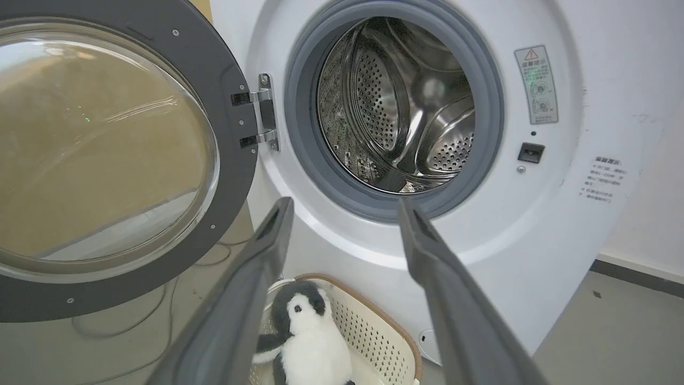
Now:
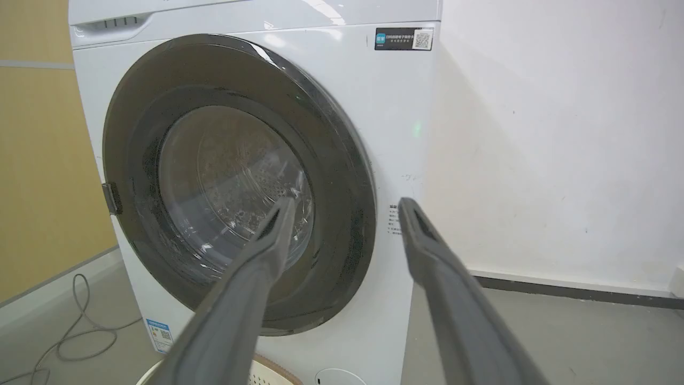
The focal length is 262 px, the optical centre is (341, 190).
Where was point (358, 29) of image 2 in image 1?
out of view
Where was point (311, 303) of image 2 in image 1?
hidden
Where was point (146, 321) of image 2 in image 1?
hidden
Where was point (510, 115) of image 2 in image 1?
out of view
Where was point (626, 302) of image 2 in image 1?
out of view
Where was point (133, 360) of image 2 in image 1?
hidden
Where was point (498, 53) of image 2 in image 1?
out of view
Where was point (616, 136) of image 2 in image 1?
out of view
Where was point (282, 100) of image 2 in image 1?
out of view
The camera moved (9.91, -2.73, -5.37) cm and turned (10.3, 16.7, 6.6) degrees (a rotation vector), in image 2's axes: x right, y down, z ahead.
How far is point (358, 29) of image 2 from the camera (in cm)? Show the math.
Match in image 1: out of view, so can't triangulate
Depth by eye ≈ 31.2 cm
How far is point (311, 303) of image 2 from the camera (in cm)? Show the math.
Match in image 1: hidden, so can't triangulate
Depth by eye ≈ 40.6 cm
